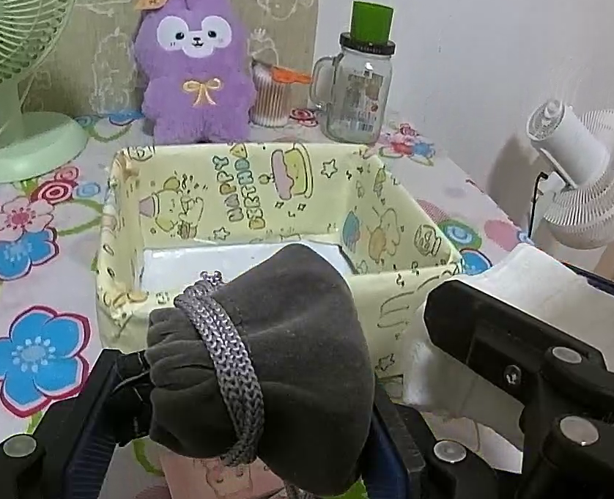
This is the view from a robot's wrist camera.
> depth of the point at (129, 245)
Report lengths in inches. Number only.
10.7
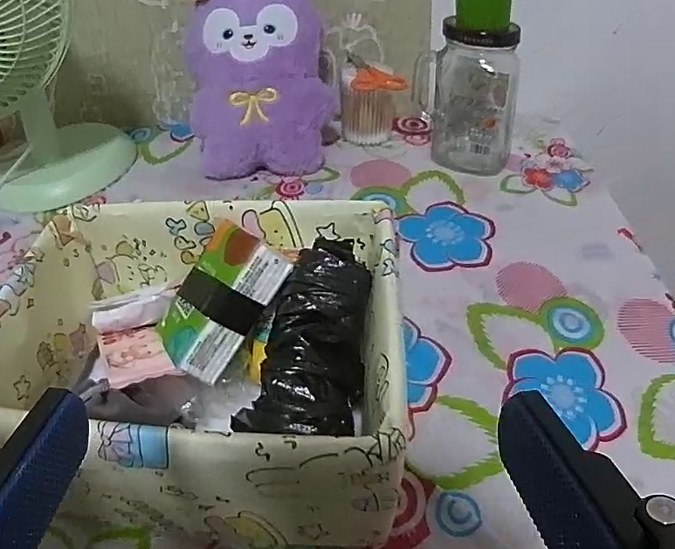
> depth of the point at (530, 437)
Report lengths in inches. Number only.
4.0
